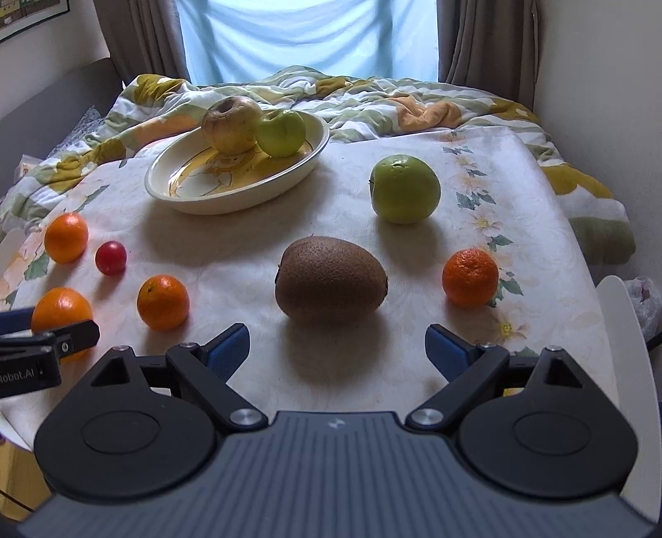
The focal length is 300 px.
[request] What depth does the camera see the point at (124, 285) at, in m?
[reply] About 0.215 m
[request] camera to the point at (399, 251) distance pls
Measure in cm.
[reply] About 21.8 cm
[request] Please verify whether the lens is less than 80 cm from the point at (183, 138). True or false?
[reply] True
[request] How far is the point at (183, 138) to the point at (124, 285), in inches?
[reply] About 8.1 in
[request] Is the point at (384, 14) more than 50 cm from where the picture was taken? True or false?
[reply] True
